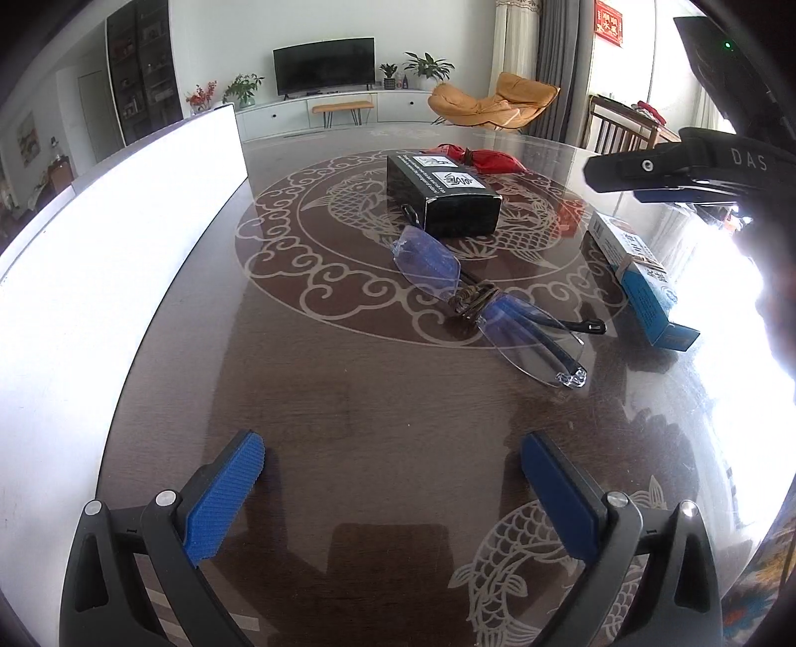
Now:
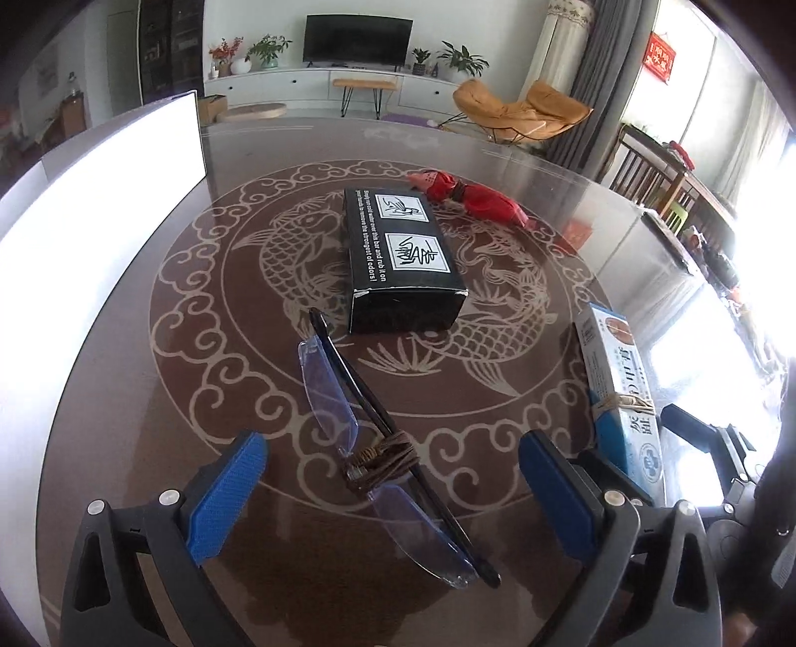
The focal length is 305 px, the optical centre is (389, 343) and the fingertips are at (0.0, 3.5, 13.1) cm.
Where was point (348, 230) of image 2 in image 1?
[404, 175]
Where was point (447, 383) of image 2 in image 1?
[505, 262]
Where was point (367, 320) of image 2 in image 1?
[435, 226]
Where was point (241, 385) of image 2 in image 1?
[345, 280]
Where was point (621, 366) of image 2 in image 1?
[628, 243]
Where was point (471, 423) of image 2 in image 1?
[532, 284]
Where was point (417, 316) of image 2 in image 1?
[467, 227]
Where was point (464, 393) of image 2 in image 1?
[520, 268]
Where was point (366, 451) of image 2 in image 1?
[466, 291]
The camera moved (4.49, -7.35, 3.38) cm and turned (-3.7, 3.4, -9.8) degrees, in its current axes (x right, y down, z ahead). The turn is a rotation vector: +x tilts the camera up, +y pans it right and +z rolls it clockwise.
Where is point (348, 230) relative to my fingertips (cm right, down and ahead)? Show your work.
Same point in image 1: (404, 175)
Lens distortion: too large to triangulate
Depth: about 16.0 cm
Right of the camera: about -2.3 cm
Down from the camera: about -6.3 cm
Offset = (right, down, depth) - fingertips = (-2.3, -6.3, 16.0) - (0.0, 3.5, 13.1) = (-2.3, -9.8, 2.9) cm
If I closed now, would that point be between the fingertips? no
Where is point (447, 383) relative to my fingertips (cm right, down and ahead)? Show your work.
Same point in image 1: (505, 262)
Lens distortion: small
Corrected for the turn = (505, 262) rotated by (3.7, -3.4, 9.8) degrees = (500, 262)
Shift in y = 262 - 383 = -121 px
Pixels from centre = 262 - 343 = -81 px
Depth = (focal length * move down - pixels from centre * move ahead) / shift = (305 * (-7.35) - (-81) * 3.38) / (-121) = (-2241.75 - (-273.78)) / (-121) = -1967.97 / (-121) = 16.3 cm
Right of the camera = (x - centre x) * depth / focal length = (447 - 389) * 16.3 / 305 = 3.1 cm
Down from the camera = (y - centre y) * depth / focal length = (383 - 343) * 16.3 / 305 = 2.1 cm
Offset = (right, down, depth) - fingertips = (3.1, 2.1, 16.3) - (0.0, 3.5, 13.1) = (3.1, -1.4, 3.2) cm
If I closed now, would that point be between the fingertips? no
